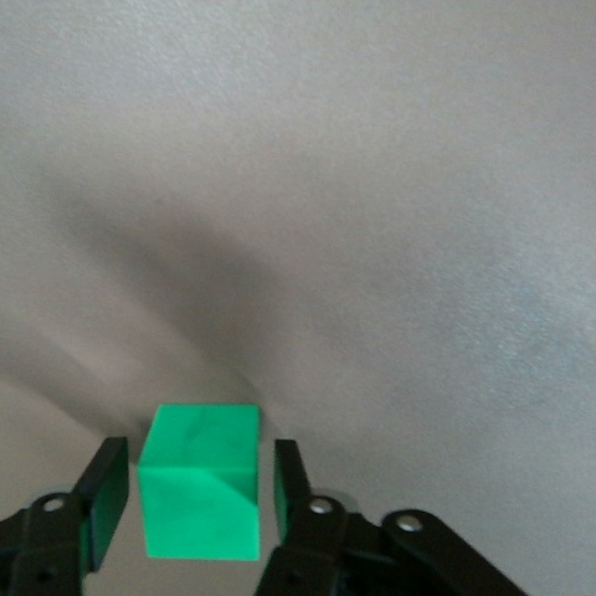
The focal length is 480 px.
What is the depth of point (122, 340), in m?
0.152
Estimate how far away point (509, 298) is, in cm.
13.8
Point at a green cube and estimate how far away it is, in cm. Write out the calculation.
Position in the image: (201, 482)
Edges: (197, 405), (199, 559)
Span in the image = sqrt((199 - 197)^2 + (559 - 405)^2) = 154 px
Physical span: about 4.5 cm
Depth = focal length * physical span / span in the image = 480 * 4.5 / 154 = 14.0 cm
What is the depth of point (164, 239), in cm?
14.0
